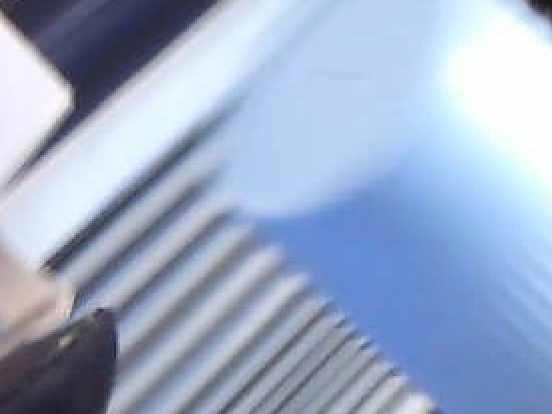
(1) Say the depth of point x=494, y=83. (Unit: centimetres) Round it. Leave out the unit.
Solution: 16
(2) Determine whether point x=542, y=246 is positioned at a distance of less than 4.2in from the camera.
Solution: no
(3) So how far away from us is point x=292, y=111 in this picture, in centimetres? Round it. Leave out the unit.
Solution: 18
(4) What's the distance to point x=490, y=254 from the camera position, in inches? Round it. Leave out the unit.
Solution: 6
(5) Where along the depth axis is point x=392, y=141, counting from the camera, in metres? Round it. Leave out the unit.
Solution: 0.16
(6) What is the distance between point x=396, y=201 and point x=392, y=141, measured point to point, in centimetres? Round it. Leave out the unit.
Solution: 1
